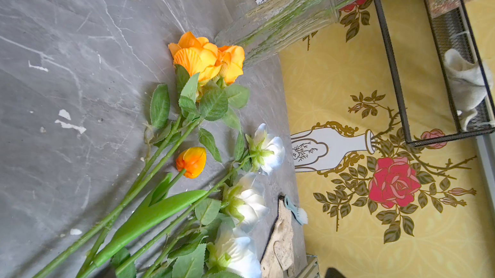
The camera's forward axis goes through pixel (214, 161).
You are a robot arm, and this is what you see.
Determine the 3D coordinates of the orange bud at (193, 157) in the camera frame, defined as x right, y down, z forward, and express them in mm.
[-30, 0, 268]
